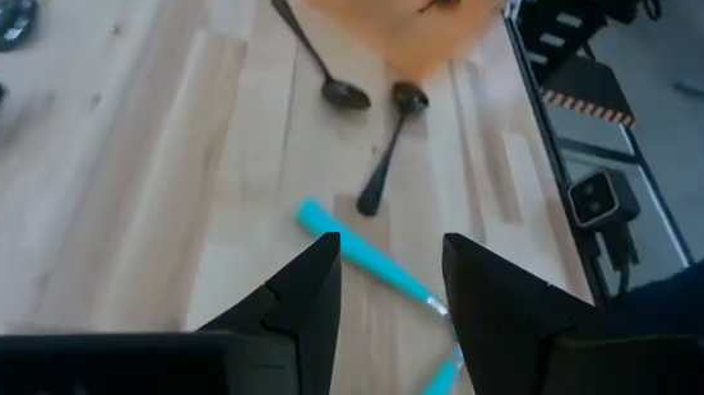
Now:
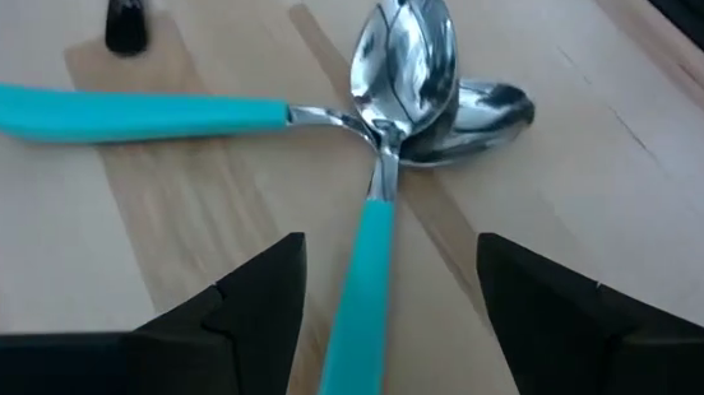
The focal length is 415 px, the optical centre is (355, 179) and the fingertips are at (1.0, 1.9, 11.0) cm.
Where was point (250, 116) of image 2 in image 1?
[405, 283]
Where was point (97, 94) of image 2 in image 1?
[343, 228]
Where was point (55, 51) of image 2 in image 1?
[330, 192]
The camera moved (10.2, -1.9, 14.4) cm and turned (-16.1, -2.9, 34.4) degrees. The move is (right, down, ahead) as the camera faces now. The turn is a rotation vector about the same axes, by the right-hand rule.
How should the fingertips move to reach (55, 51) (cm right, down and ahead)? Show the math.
In image 1: (330, 192)
Lens distortion: small
Corrected for the turn = (330, 192) rotated by (16.1, 2.9, -34.4) degrees = (327, 87)
Disparity in x = 327 − 55 = 272 px
Pixels from centre = 327 − 355 = -28 px
Depth = (focal length × move right − pixels from centre × move ahead) / disparity = (415 × 10.2 − (-28) × 14.4) / 272 = (4233 − (-403.2)) / 272 = 4636.2 / 272 = 17.0 cm
Right of the camera ≈ -12.5 cm
Down from the camera ≈ -5.3 cm
From the fingertips = (right, down, depth) − fingertips = (-12.5, -5.3, 17.0) − (1.0, 1.9, 11.0) = (-13.5, -7.2, 6.0) cm
If I closed now, would that point be between the fingertips? no
